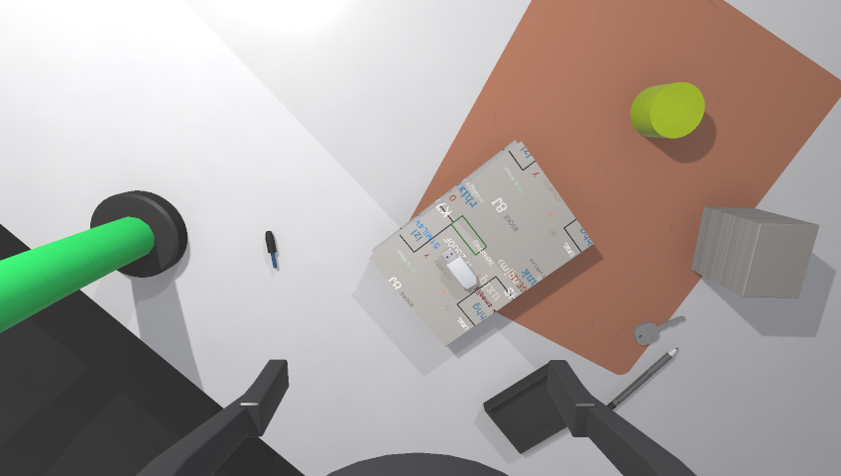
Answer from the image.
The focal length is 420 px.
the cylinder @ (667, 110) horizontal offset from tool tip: Right: 22.5 cm.
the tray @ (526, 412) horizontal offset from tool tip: Right: 12.9 cm.
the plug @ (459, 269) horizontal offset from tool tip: Right: 4.1 cm.
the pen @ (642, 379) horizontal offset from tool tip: Right: 26.0 cm.
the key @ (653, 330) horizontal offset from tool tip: Right: 26.5 cm.
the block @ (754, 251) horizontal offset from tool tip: Right: 29.9 cm.
